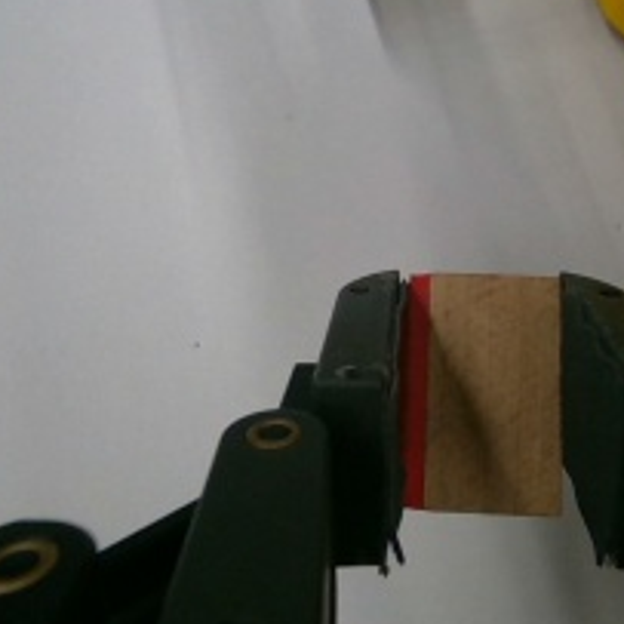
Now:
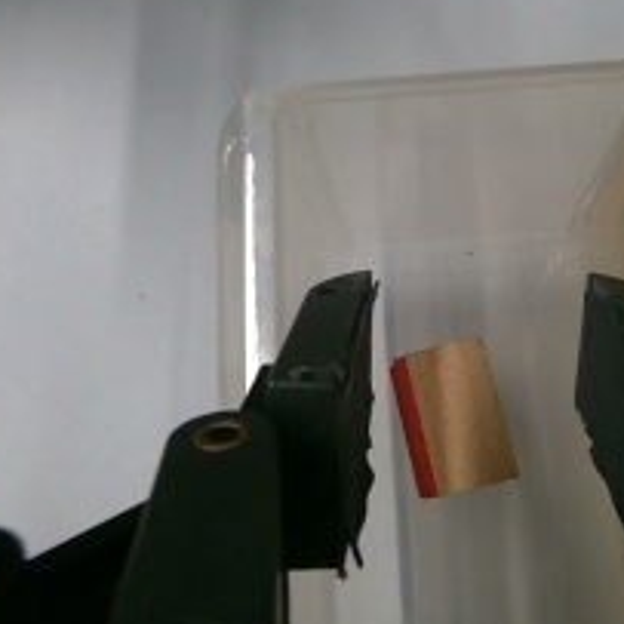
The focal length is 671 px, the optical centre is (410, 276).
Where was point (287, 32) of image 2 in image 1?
out of view
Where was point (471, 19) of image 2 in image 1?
out of view
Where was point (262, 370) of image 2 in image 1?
on the gripper
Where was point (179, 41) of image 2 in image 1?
out of view
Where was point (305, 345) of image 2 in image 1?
on the gripper
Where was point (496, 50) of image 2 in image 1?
out of view
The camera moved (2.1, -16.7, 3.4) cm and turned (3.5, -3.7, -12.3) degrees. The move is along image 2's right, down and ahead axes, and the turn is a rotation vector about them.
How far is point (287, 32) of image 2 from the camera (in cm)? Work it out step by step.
Match in image 1: out of view, so can't triangulate
Estimated depth ≈ 24.2 cm
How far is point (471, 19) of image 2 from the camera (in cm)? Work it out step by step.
Match in image 1: out of view, so can't triangulate
Estimated depth ≈ 24.6 cm
